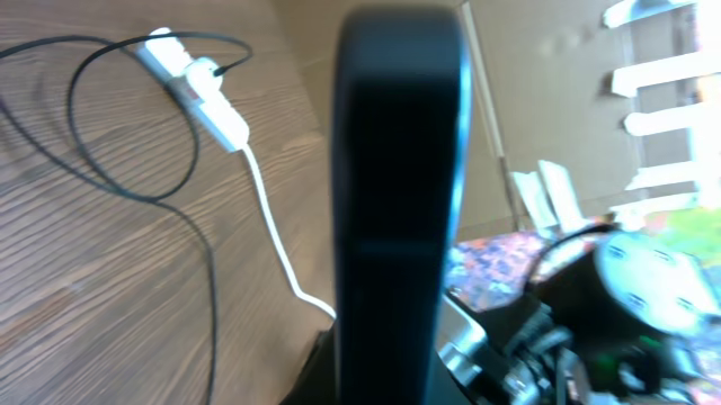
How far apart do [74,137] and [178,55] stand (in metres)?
0.203

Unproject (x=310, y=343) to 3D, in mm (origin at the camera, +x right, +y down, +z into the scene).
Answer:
(-100, 275, 714)

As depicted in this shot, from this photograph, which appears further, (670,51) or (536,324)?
(670,51)

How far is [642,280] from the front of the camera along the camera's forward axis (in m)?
0.191

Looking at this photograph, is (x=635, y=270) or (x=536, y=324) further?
(x=536, y=324)

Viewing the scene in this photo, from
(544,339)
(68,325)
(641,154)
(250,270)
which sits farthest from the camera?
(641,154)

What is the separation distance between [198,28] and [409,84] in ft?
2.330

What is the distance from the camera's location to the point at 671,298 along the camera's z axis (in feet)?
0.615

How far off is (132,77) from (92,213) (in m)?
0.197

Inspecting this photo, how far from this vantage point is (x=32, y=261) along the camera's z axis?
0.329 metres

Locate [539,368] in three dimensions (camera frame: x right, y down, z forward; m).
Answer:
(0.108, 0.100, 0.221)

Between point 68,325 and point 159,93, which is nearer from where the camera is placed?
point 68,325

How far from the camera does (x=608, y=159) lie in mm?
900

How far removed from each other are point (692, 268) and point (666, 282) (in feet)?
0.082

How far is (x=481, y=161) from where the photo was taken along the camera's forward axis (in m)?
0.963

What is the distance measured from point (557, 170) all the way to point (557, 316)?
0.827 m

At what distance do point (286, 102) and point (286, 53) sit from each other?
0.158m

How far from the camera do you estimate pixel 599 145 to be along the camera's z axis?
89.1 cm

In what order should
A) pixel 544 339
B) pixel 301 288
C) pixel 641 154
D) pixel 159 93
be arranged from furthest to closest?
pixel 641 154 > pixel 301 288 > pixel 159 93 > pixel 544 339

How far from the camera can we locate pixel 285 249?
0.712 m

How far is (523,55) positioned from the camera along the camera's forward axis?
85.1 centimetres

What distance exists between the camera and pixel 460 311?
0.172 m

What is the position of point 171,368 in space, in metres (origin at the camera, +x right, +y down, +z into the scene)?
(-0.225, 0.196, 0.431)
